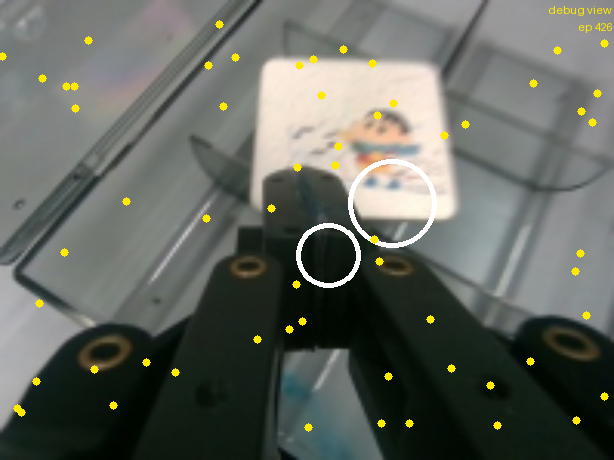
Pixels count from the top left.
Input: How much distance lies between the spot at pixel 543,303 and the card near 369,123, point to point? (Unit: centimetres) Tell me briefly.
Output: Just about 8.4 cm.
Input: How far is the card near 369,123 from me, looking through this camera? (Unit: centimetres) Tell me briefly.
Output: About 12.9 cm from the camera.
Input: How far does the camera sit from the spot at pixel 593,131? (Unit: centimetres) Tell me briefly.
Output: Depth: 17.3 cm.
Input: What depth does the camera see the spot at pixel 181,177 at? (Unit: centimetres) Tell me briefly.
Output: Approximately 15.3 cm.
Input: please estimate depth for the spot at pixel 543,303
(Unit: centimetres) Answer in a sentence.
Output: It's roughly 14.4 cm from the lens.
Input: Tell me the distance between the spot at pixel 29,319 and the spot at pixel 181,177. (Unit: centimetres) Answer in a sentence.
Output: It comes to 7.0 cm.
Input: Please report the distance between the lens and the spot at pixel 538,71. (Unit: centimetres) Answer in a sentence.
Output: The camera is 18.3 cm from the spot at pixel 538,71.
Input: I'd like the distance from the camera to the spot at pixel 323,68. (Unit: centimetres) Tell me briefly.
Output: Maybe 13.8 cm.
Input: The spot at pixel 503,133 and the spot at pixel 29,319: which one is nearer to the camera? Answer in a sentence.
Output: It's the spot at pixel 29,319.
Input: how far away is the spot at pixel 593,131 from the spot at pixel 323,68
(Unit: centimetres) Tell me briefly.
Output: About 11.5 cm apart.
